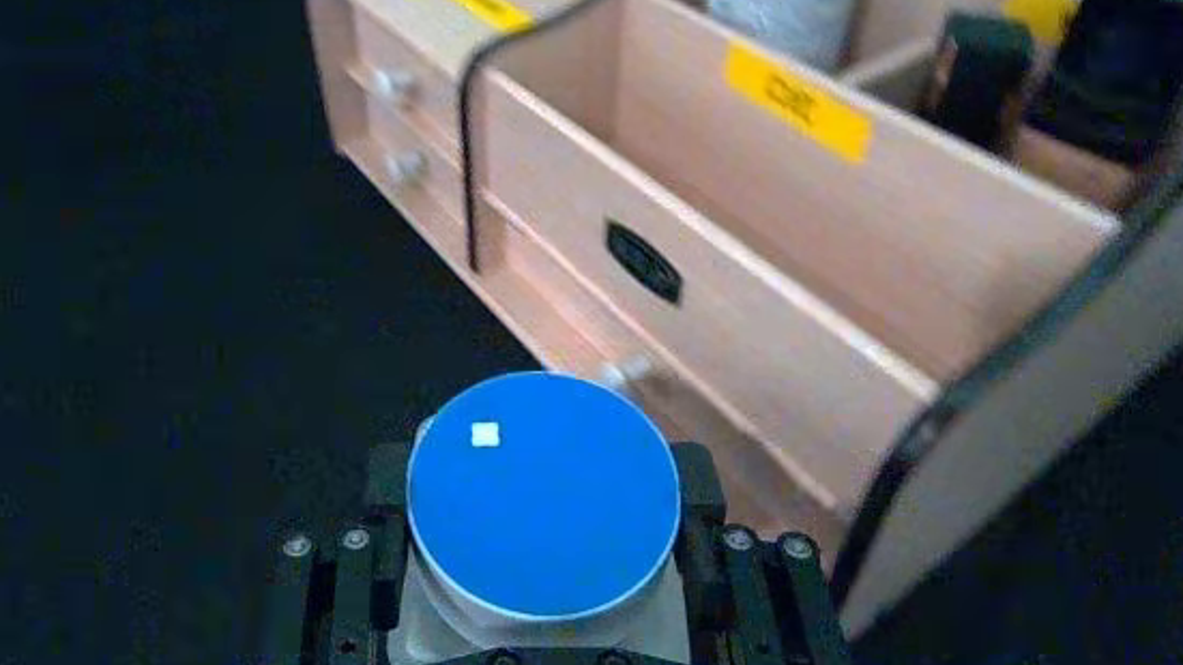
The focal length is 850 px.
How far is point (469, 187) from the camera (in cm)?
29.1
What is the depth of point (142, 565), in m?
0.238
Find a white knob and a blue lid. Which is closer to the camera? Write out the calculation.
White knob: pixel (393, 84), depth ~ 31.7 cm
Blue lid: pixel (542, 481), depth ~ 14.2 cm
Comparison: 14.2 < 31.7
Answer: blue lid
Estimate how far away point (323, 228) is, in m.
0.353
